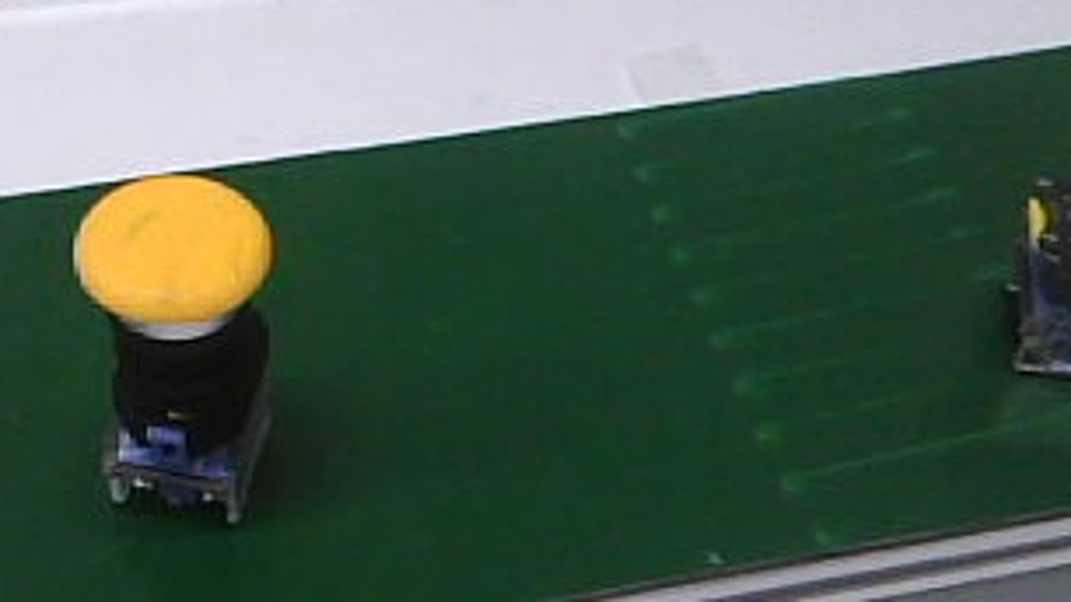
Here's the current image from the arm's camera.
Query: Determine whether the yellow button at (176,246) is narrower than 1cm.
Result: No
